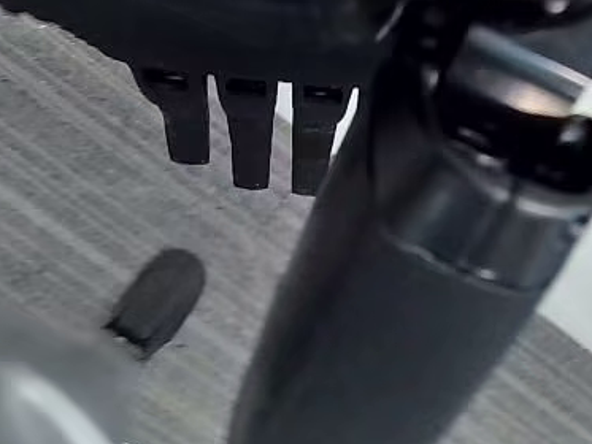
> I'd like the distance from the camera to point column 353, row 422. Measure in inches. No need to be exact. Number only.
3
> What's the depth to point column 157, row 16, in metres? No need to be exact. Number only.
0.06
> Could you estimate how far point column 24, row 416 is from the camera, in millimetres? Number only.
186
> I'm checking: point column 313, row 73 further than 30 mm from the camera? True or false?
true
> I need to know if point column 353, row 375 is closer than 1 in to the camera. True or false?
false
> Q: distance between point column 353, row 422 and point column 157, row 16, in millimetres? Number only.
63
